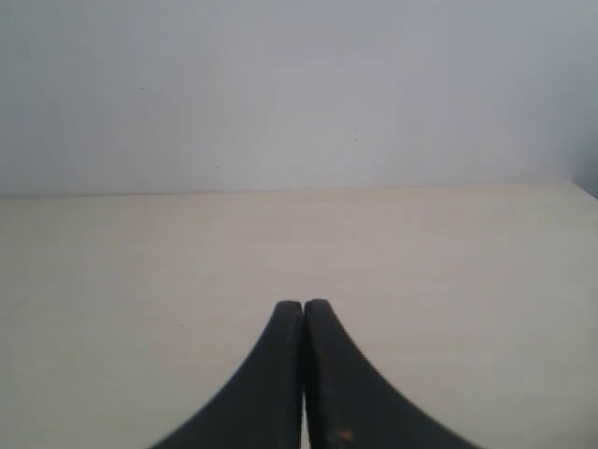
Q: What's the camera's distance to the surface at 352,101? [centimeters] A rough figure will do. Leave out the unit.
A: 65
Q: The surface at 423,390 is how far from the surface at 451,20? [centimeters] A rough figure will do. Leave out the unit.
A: 46
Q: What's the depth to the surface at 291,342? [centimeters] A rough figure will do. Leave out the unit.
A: 9
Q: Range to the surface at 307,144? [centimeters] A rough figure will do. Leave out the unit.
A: 69
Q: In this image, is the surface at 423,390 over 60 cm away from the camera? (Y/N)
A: N
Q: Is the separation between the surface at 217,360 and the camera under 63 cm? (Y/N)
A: Y
